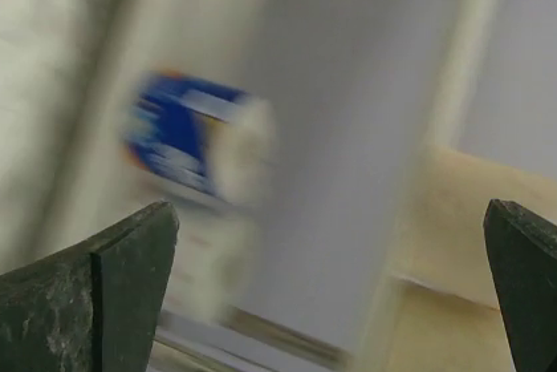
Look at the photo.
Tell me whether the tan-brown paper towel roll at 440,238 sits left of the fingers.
no
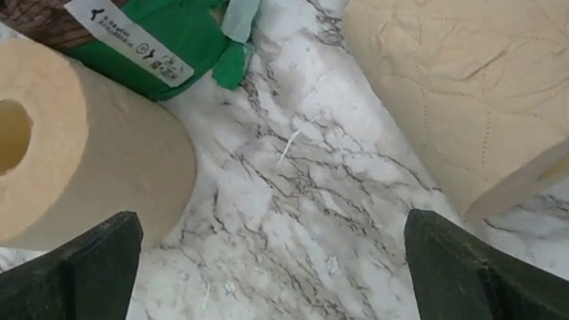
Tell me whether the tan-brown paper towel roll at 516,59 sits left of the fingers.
no
